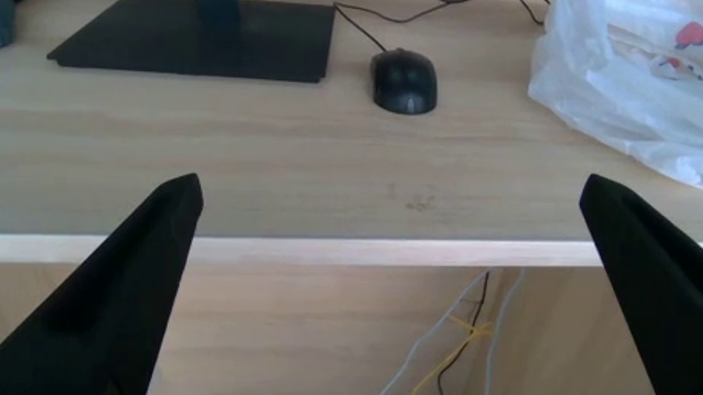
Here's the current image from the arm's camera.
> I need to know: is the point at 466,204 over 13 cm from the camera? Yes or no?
Yes
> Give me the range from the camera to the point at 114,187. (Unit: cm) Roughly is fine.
29 cm
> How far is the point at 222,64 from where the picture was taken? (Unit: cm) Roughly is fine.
43 cm
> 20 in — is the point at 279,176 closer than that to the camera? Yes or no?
Yes
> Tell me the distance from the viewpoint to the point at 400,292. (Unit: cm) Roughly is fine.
98 cm
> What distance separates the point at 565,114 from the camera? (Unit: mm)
383 mm
